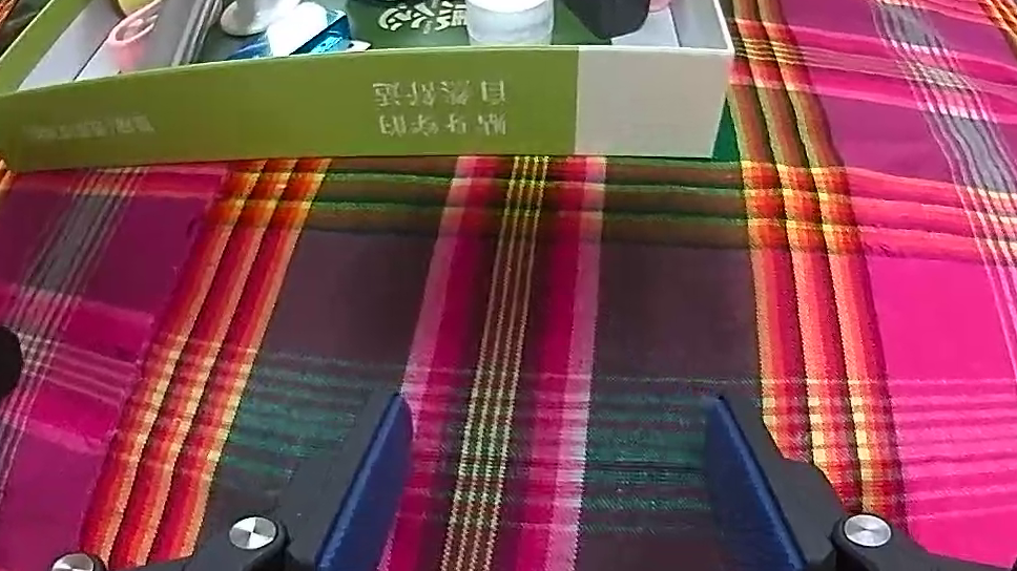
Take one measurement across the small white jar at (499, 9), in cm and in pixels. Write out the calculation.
Physical size ≈ 2.7 cm
Edge pixels: (465, 9), (554, 9)
Size in the image = 554 − 465 = 89 px
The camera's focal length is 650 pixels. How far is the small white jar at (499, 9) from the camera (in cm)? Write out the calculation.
Depth = focal length × physical size / size in the image = 650 × 2.7 / 89 = 19.7 cm
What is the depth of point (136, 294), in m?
0.143
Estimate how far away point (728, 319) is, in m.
0.139
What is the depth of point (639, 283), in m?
0.145
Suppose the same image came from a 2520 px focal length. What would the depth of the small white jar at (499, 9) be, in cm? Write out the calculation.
Depth = focal length × physical size / size in the image = 2520 × 2.7 / 89 = 76.4 cm
